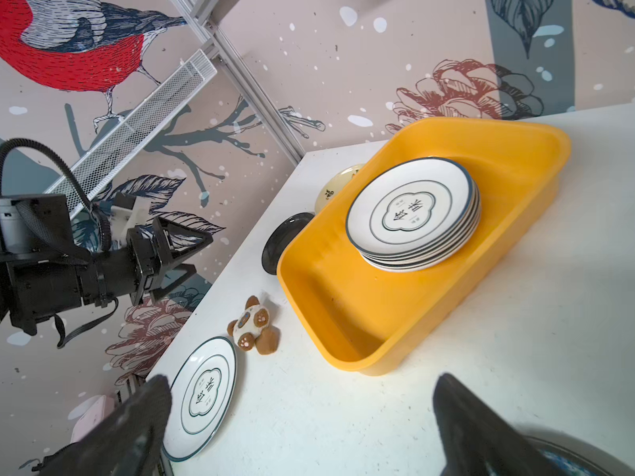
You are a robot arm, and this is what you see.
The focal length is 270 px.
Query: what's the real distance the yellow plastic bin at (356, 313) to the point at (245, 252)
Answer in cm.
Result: about 38.2 cm
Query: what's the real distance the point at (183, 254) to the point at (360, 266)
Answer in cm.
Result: about 26.2 cm
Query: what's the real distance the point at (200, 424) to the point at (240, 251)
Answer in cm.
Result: about 36.8 cm
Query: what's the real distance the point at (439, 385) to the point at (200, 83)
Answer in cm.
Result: about 68.5 cm
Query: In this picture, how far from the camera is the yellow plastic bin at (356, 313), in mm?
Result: about 389 mm
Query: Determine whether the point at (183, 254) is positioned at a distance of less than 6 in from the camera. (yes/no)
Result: no
